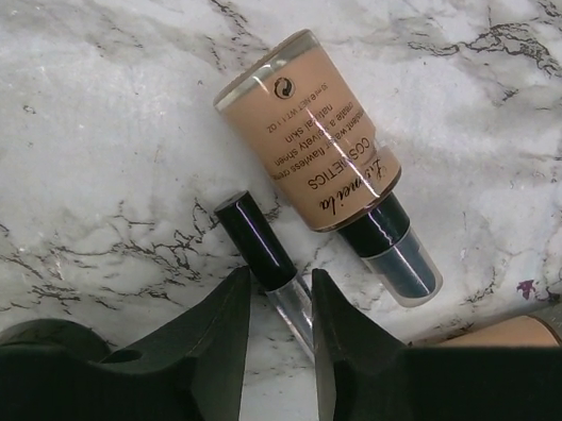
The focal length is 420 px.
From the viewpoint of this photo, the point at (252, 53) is 0.144 metres away.
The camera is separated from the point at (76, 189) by 0.140 metres.
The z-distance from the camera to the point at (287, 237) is 0.157 metres.
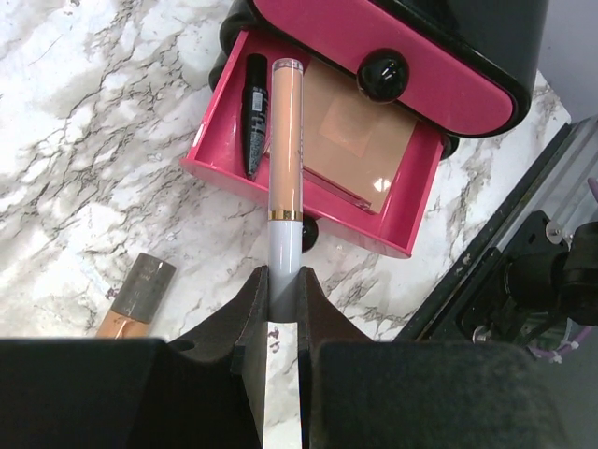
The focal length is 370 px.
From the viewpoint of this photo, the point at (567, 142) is 0.518 metres away.
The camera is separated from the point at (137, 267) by 0.270 metres.
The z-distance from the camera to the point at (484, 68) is 0.205 metres.
